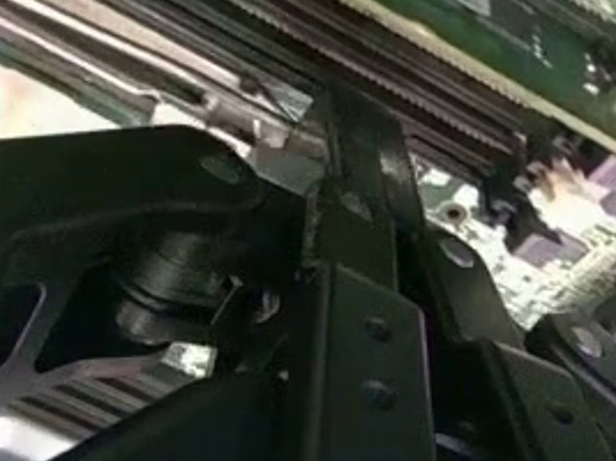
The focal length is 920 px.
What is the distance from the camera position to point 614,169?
146 mm

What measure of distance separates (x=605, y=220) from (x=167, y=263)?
3.94 inches

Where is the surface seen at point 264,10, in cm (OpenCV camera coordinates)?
(-0.7, -3.7, 15.2)

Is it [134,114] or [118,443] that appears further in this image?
[134,114]

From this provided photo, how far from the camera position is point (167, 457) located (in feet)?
0.245

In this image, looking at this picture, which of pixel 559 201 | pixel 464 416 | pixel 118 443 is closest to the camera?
pixel 118 443

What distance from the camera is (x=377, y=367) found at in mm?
86

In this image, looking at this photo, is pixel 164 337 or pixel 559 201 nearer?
pixel 164 337

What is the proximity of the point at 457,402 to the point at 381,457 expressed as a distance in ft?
0.098

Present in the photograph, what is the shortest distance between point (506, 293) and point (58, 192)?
121 millimetres

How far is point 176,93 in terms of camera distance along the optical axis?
166 mm

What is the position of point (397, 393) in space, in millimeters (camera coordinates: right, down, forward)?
(8, 15, 84)

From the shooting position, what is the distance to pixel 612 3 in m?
0.148

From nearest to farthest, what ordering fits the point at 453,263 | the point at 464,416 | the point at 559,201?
the point at 464,416, the point at 453,263, the point at 559,201

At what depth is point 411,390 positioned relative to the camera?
0.281 feet

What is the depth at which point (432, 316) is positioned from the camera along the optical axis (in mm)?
112

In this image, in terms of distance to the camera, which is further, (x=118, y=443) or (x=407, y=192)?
(x=407, y=192)

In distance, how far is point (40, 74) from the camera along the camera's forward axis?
16.3 centimetres

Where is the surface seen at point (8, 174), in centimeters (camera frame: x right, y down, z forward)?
(-3.0, -0.6, 9.2)

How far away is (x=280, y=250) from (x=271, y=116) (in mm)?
55

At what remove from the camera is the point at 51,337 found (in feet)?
0.337

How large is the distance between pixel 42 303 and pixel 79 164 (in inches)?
0.61

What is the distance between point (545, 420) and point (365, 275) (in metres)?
0.026
